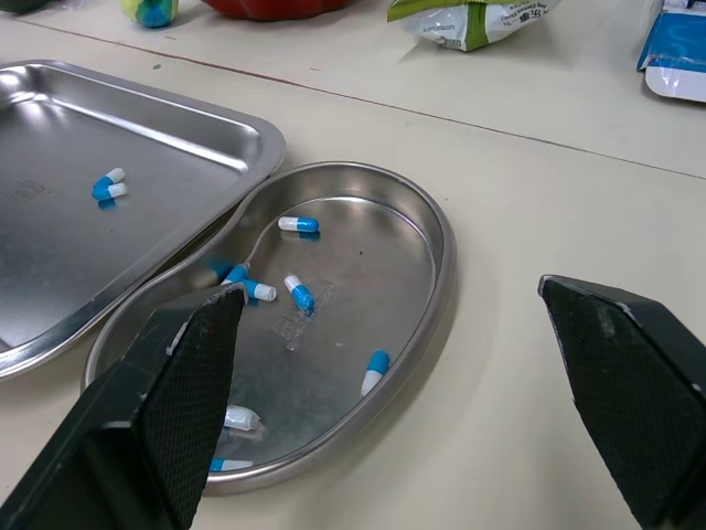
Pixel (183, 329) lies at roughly 70 mm from the camera.
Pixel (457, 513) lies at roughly 131 mm from the camera.
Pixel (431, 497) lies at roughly 136 mm from the camera.
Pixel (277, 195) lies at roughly 234 mm from the camera.
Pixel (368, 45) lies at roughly 403 mm from the camera.
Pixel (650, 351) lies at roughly 66 mm from the camera.
